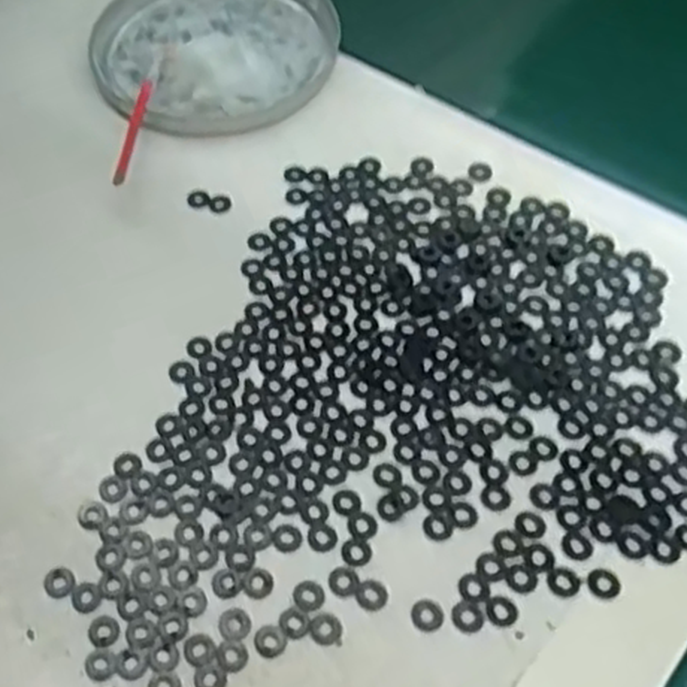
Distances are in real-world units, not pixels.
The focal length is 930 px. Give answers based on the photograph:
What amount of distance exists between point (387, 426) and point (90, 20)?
28.5 centimetres

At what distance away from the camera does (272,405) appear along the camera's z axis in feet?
1.196

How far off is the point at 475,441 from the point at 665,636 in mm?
88

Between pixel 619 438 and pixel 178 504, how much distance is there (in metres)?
0.165

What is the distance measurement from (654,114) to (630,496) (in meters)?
0.555

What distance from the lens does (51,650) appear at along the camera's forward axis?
12.06 inches

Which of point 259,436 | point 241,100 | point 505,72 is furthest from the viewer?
point 505,72

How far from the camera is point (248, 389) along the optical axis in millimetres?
369

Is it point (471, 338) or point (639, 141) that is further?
point (639, 141)

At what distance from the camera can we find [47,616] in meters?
0.313

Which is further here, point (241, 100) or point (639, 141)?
point (639, 141)

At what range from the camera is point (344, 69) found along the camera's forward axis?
0.476m

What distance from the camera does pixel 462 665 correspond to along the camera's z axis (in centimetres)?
31.4

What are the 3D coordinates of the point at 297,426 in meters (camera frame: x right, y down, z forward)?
(-0.018, 0.032, 0.360)

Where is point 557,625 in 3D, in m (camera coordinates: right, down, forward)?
(0.069, 0.092, 0.323)

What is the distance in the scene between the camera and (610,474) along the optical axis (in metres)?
0.355

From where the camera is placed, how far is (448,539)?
337 mm

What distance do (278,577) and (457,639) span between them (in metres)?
0.062

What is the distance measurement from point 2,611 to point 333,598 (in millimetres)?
114

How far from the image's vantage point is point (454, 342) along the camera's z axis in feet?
1.265

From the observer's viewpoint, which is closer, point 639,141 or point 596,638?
point 596,638

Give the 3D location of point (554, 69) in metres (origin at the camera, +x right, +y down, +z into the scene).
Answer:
(0.169, -0.224, 0.777)

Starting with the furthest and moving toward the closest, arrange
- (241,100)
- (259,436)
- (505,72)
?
(505,72), (241,100), (259,436)
